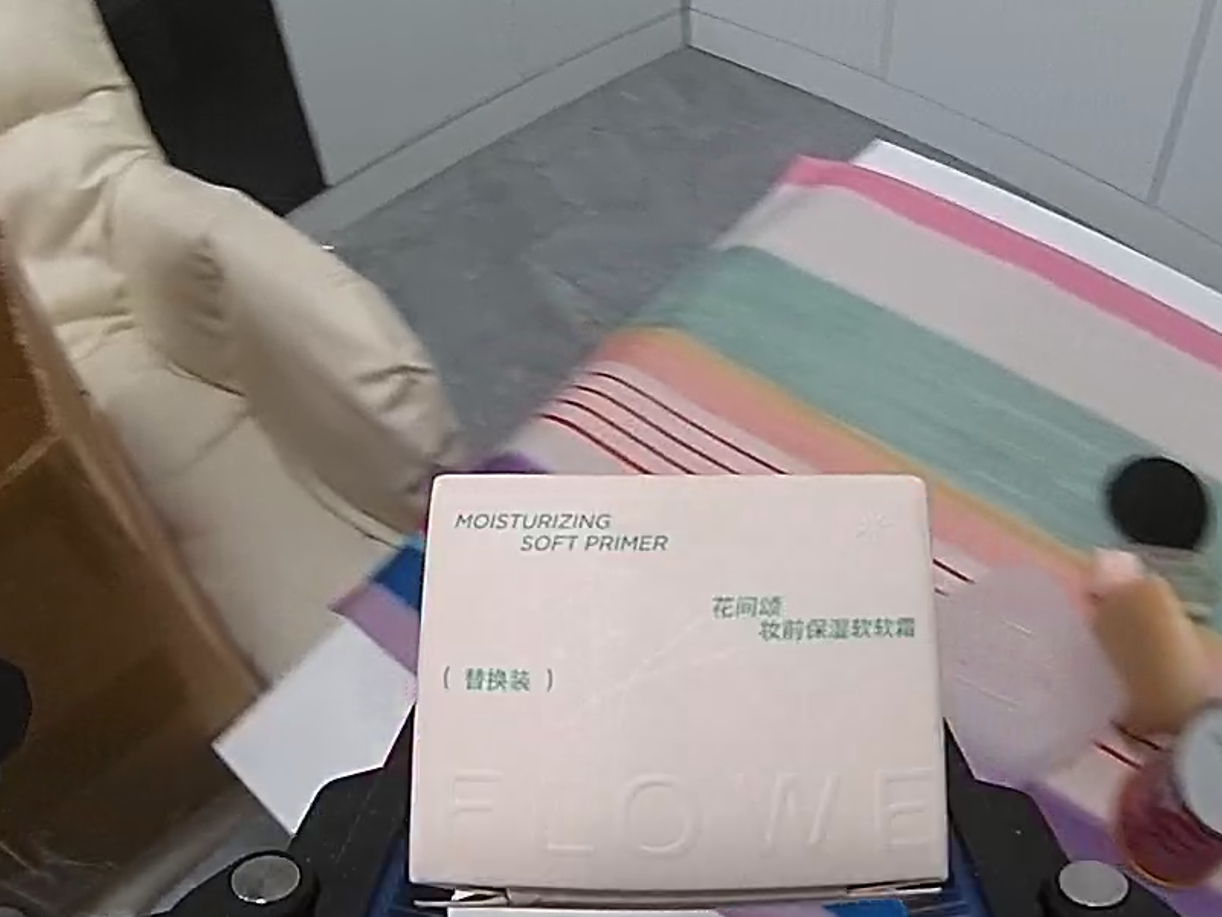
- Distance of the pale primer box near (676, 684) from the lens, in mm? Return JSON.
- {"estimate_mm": 84}
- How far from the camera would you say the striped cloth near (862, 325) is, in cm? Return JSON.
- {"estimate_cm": 49}
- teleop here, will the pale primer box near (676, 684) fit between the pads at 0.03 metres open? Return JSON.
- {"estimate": false}
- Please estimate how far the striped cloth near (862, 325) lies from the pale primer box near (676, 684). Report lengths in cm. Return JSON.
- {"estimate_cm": 43}
